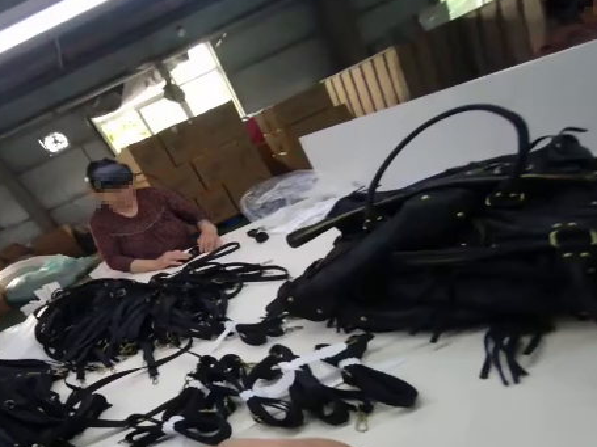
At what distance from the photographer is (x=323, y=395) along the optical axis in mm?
535

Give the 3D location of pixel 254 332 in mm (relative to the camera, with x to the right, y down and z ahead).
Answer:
(-65, 268, 797)

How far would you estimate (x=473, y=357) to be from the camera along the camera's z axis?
61.3 centimetres

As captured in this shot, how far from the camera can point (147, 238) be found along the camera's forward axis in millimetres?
1741

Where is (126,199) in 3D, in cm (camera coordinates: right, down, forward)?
(-65.7, -15.9, 165.4)

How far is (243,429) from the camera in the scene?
500 millimetres

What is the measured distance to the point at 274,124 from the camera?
5.42 m

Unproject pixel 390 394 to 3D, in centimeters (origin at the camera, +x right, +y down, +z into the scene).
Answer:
(11.8, 27.4, 53.8)

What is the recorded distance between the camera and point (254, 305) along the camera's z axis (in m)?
0.99

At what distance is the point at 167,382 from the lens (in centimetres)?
70.0

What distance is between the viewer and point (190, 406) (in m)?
0.56

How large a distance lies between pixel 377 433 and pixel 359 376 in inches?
4.00

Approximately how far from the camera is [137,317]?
93.4 centimetres
